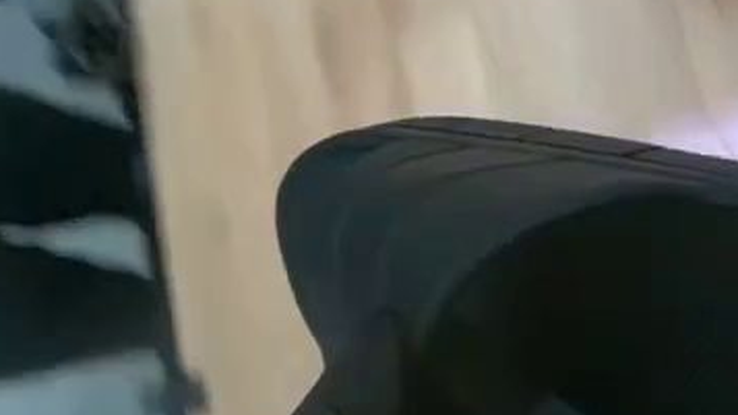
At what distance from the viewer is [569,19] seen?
1.072ft

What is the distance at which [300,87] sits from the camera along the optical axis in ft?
1.35

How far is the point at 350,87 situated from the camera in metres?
0.39

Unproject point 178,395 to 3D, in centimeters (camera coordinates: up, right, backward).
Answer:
(-12.7, -12.9, -44.8)

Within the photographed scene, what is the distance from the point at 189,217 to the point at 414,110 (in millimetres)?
181

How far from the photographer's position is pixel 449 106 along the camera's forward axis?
0.36m

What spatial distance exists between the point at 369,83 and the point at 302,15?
0.226 ft

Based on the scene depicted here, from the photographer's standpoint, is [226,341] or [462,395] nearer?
[462,395]

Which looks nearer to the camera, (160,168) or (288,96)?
(288,96)

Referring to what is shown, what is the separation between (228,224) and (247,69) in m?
0.10

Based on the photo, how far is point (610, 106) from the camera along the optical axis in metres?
0.31

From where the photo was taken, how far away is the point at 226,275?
434mm

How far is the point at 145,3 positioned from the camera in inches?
19.41

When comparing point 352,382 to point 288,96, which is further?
point 288,96

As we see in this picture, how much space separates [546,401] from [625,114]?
10.40 inches

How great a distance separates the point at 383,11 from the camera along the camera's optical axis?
0.38m

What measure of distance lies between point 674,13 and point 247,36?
0.26 m

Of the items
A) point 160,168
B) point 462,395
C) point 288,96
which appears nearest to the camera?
point 462,395

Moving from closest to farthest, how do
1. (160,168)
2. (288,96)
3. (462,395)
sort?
(462,395), (288,96), (160,168)

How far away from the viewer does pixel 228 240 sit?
435 mm

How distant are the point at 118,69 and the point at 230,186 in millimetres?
144

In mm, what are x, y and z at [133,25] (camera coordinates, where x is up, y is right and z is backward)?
(136, -177, -498)

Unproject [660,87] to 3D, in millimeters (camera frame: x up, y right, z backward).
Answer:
(53, 130, -303)
